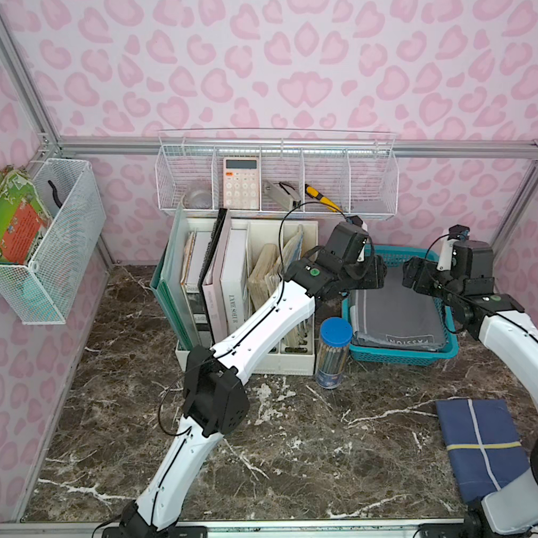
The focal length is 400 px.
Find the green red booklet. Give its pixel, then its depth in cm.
(13, 218), 74.5 cm
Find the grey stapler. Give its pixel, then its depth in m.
(282, 193), 1.009 m
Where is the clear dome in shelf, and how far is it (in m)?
(201, 199), 0.999 m
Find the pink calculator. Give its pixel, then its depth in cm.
(241, 174), 96.5 cm
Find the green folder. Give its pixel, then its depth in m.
(171, 285), 0.776 m
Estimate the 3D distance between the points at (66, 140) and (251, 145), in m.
0.452
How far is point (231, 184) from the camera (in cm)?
96.6
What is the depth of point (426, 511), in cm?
78.9
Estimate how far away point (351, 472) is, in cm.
83.6
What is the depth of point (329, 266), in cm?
69.5
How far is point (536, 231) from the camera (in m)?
1.069
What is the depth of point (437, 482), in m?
0.823
